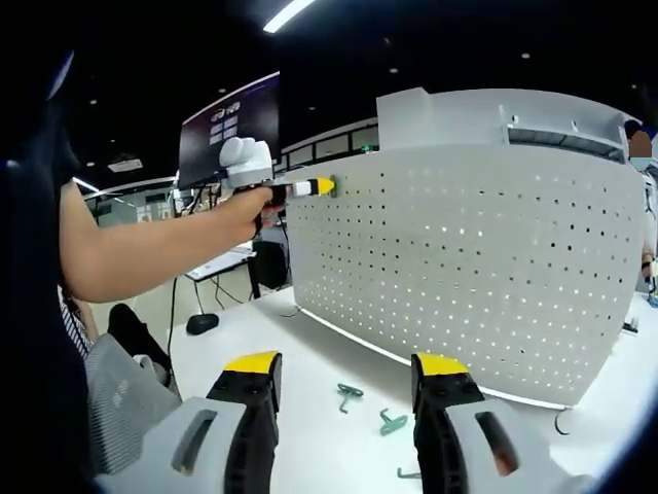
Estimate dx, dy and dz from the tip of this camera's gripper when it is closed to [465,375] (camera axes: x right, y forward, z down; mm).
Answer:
(41, -57, -3)

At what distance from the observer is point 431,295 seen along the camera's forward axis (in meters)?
0.306

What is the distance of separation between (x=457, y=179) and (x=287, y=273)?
2.671m

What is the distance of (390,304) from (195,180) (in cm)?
88.9

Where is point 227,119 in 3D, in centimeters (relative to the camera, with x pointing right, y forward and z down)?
(-42.7, 62.0, -49.9)

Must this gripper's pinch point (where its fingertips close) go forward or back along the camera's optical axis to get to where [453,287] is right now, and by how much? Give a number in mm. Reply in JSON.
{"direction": "forward", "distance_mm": 151}

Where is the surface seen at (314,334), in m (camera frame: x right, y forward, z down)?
(-0.064, 0.476, 0.189)

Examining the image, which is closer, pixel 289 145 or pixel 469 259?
pixel 469 259

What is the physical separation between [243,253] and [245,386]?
787mm

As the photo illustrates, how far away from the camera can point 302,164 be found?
15.401 feet

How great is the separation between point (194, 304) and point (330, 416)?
2.767 m

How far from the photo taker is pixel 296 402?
0.923ft

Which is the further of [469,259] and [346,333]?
[346,333]

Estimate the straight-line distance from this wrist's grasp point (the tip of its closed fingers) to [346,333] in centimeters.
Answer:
37.0

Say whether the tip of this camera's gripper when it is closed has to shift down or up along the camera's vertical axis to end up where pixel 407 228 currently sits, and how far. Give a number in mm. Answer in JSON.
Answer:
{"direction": "up", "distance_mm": 91}

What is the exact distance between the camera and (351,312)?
44.2cm

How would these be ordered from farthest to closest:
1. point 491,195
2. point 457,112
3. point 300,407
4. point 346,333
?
point 457,112, point 346,333, point 300,407, point 491,195

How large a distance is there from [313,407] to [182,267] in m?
0.279

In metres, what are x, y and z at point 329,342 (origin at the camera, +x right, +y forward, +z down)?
(-0.027, 0.447, 0.194)

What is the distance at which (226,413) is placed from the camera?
0.166 feet

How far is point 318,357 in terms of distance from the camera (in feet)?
1.303

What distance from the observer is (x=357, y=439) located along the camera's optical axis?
0.213m

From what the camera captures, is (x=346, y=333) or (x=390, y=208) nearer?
(x=390, y=208)

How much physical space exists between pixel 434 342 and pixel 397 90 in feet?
10.512

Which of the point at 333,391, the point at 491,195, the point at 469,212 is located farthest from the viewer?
the point at 333,391

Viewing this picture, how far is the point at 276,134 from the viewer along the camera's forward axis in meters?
0.580

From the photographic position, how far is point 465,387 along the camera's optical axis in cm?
6.2
